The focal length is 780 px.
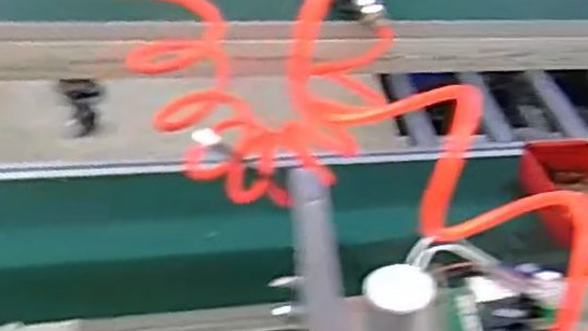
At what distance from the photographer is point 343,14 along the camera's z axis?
2.556 ft

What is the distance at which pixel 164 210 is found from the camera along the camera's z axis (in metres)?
1.237

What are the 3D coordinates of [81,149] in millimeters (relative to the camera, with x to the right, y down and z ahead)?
(-331, -24, 1311)

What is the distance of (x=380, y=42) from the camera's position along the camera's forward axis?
728 millimetres

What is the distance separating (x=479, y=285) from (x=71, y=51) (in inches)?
17.59

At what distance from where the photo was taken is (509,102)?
6.237 ft

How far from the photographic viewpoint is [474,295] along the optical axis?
60.3 centimetres

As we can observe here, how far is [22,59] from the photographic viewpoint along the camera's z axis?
2.597 ft

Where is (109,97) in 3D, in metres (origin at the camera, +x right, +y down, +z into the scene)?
(-0.293, -0.109, 1.340)

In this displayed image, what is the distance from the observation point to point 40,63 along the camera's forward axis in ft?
2.627

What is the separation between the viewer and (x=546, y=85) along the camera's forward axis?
1588 mm

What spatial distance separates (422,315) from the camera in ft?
1.773

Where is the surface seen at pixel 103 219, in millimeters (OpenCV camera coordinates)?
(-291, 86, 1273)
